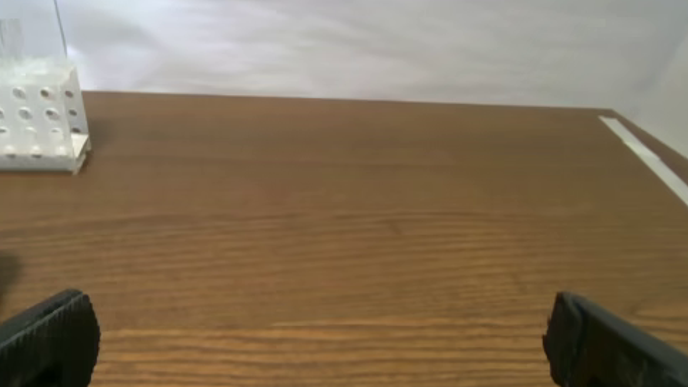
point (150, 359) vs point (7, 194) closest: Point (150, 359).
point (640, 16) vs point (677, 370) closest: Point (677, 370).
point (12, 340) vs point (459, 229) closest: Point (12, 340).
depth of point (400, 150): 53.8 centimeters.
